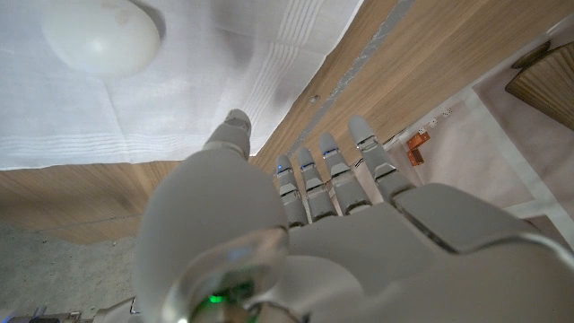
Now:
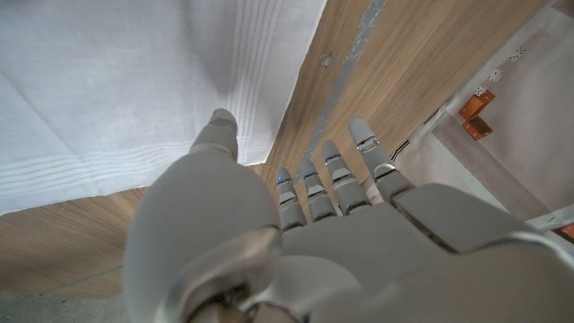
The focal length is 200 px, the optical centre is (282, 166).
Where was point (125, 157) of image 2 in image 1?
[155, 139]
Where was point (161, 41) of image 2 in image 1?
[209, 79]
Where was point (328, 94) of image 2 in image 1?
[312, 118]
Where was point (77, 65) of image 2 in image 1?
[152, 85]
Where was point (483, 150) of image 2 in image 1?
[416, 174]
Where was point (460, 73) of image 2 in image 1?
[409, 116]
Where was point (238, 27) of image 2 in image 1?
[260, 77]
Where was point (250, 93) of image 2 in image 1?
[257, 112]
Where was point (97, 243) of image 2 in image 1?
[104, 196]
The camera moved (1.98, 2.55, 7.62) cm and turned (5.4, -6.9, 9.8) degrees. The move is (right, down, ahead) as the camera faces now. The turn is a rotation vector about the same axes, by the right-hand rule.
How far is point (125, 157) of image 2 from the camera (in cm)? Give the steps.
In image 1: (155, 139)
Lens distortion: small
Without the rotation = (155, 139) rotated by (-5.4, 6.9, -9.8) degrees = (186, 178)
Shift in x = 186 - 125 = 61 px
Pixels from centre = 186 - 282 = -96 px
Depth = (focal length × move right - pixels from centre × move ahead) / shift = (200 × 1.98 - (-96) × 7.62) / 61 = (396 - (-731.52)) / 61 = 1127.52 / 61 = 18.5 cm
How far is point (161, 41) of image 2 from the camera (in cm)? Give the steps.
In image 1: (209, 79)
Lens distortion: small, but non-square pixels can throw off triangulation
Estimated depth ≈ 12.3 cm
